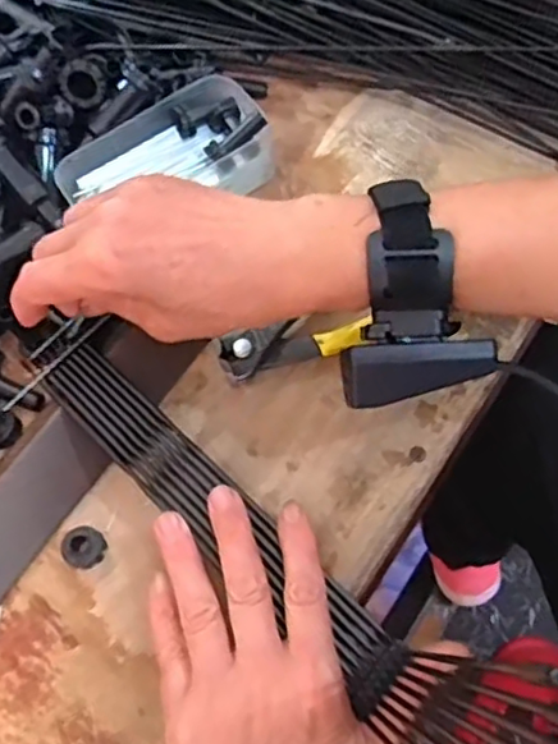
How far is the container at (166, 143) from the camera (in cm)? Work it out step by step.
Endpoints: (52, 172), (274, 158)
True size ≈ 13.0 cm
Size in the image = √((274 − 52)² + (172 − 158)²) = 222 px
Focal length ≈ 760 px
Depth = focal length × true size / size in the image = 760 × 13.0 / 222 = 44.5 cm
